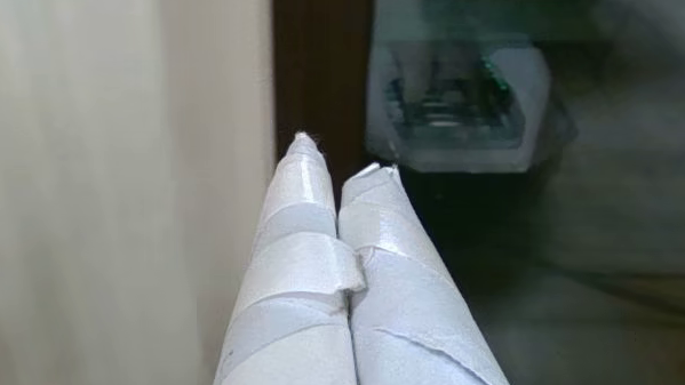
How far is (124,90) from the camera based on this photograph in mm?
618

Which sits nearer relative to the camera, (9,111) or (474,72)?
(9,111)

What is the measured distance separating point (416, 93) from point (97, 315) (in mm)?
434

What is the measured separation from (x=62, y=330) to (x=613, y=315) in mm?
785

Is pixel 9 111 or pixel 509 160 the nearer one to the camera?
pixel 9 111

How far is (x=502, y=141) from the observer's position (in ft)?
3.02

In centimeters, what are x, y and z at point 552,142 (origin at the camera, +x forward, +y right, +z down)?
(92.2, 25.0, -5.9)

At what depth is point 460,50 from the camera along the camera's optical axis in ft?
2.76

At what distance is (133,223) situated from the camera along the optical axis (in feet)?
2.28

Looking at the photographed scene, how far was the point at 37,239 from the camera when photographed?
666 mm

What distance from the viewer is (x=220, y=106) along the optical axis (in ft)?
2.42

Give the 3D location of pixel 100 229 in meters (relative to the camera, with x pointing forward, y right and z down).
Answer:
(0.688, -0.231, 0.035)

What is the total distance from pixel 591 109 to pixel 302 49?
34.8 centimetres

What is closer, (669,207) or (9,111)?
(9,111)

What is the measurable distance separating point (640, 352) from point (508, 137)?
0.48 metres

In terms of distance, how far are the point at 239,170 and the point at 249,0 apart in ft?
0.62

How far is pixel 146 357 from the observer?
810mm

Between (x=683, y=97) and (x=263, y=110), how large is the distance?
48.8cm

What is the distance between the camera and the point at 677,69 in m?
0.87

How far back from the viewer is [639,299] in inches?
43.14

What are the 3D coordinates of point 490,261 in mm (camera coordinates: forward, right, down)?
(1042, 202, 96)
